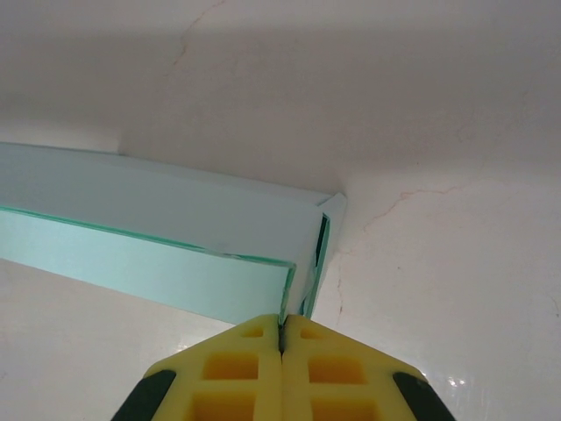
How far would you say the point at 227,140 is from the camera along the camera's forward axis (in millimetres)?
215

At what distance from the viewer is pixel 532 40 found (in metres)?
0.178

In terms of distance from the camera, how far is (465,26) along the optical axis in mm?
184

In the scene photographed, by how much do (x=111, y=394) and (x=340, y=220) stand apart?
0.203 metres

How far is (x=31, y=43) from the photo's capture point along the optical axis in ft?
0.801

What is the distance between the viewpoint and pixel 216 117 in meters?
0.216

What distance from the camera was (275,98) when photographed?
0.208 meters

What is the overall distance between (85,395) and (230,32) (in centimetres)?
26.9

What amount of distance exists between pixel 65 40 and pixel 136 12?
5.8 cm

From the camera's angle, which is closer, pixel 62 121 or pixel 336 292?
pixel 336 292

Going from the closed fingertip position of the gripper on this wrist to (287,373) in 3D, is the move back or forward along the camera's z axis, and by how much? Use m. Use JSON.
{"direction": "back", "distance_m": 0.031}

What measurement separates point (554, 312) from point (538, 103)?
110mm

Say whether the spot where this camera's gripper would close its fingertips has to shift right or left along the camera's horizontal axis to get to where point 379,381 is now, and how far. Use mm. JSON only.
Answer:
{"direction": "right", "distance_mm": 17}

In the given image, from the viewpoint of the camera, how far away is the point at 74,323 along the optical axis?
24.6 cm

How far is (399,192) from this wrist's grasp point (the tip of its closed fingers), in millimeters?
129

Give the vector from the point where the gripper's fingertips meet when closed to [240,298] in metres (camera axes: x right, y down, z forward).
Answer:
(-0.014, -0.005, 0.018)

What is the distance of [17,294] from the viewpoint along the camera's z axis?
0.256 m

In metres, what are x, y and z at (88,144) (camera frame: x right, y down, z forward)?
(-0.132, -0.046, 0.237)

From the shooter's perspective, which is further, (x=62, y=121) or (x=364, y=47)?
(x=62, y=121)

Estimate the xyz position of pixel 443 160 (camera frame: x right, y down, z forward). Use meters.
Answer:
(0.091, -0.028, 0.189)

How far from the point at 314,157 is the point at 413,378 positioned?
0.510 feet

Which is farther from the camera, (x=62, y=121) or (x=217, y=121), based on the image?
(x=62, y=121)

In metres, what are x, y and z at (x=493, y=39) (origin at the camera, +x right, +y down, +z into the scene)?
(0.115, -0.091, 0.181)

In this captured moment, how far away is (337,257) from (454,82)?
11.6 centimetres

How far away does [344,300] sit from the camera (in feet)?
0.668
